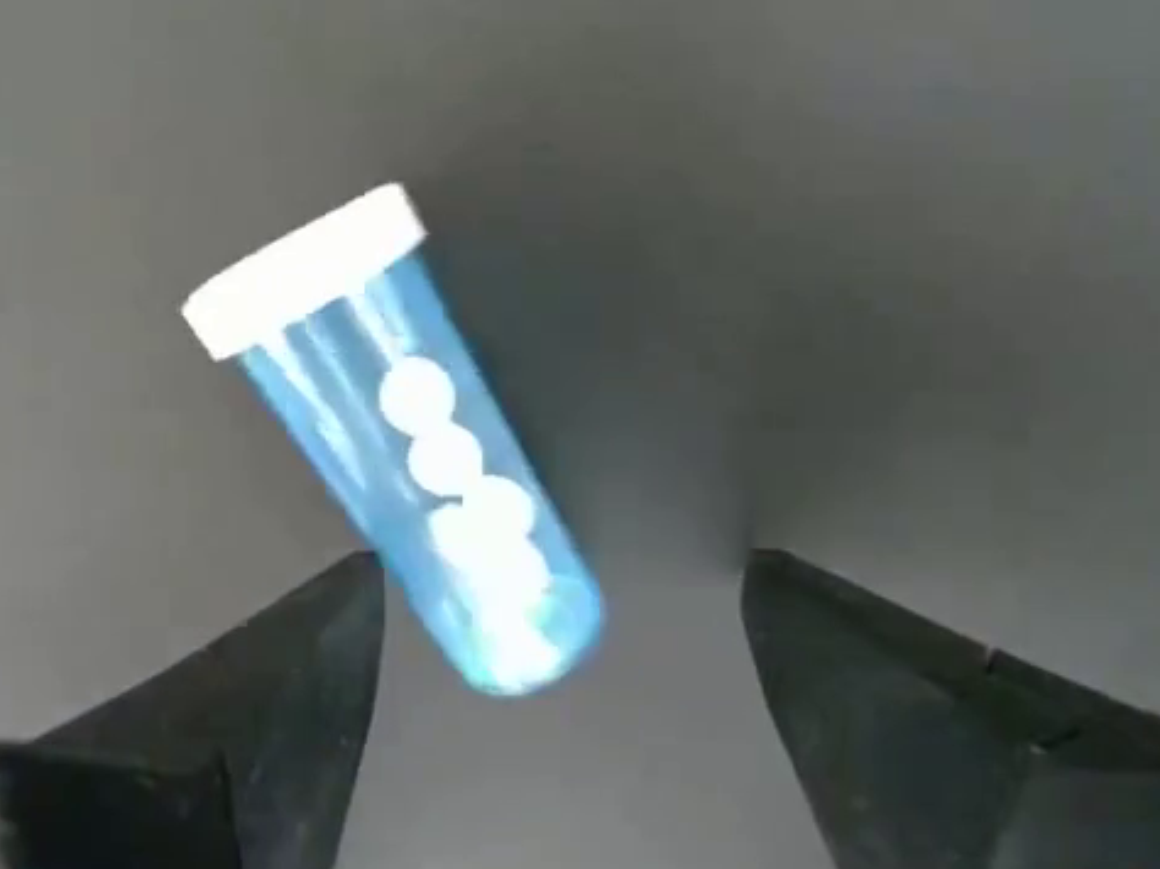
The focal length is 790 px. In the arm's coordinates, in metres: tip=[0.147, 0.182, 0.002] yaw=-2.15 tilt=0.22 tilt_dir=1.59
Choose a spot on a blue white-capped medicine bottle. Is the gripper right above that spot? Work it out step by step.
Blue white-capped medicine bottle: at (412, 454)
Spot straight below the gripper: (562, 578)
Gap right in the picture ≈ -0.018 m
Gap up in the picture ≈ 0.023 m
Picture right, in the arm's axes = (cos(yaw), sin(yaw)) = (cos(-2.15), sin(-2.15)) = (-0.547, -0.837)
Picture up, in the arm's axes = (-sin(yaw), cos(yaw)) = (0.837, -0.547)
Move = gap right * picture right + gap up * picture up = -0.018 * (-0.547, -0.837) + 0.023 * (0.837, -0.547) = (0.029, 0.002) m
New position = tip + move = (0.147, 0.182) + (0.029, 0.002) = (0.176, 0.184) m
Distance to move = sqrt(0.029^2 + 0.002^2) = 0.029 m
Lined up (within 0.02 m)? 0.029 >= 0.02, so no
